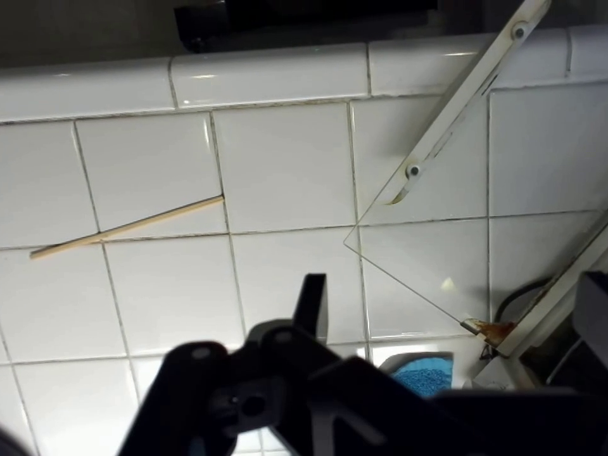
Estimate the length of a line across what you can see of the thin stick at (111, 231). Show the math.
Real span ≈ 18.2 cm
Edges: (29, 257), (223, 198)
Span in pixels = √((223 − 29)² + (257 − 198)²) = 203 px
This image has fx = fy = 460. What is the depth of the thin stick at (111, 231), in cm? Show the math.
Distance = focal length × real span ÷ span in pixels = 460 × 18.2 ÷ 203 = 41.2 cm
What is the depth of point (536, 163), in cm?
38.8
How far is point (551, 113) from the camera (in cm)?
37.7
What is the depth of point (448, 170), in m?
0.390
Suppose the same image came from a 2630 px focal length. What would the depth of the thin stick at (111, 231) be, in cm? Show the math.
Distance = focal length × real span ÷ span in pixels = 2630 × 18.2 ÷ 203 = 235.8 cm
